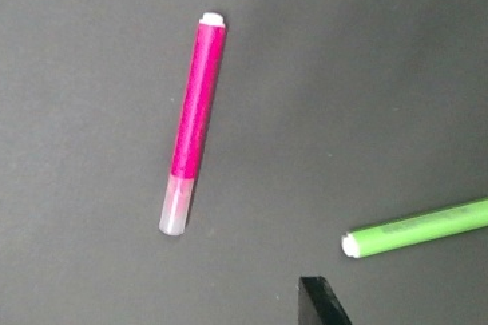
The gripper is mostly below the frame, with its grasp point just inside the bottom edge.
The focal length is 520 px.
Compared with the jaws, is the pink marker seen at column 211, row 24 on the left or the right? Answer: right
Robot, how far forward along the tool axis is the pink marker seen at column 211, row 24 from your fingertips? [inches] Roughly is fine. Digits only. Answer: 6
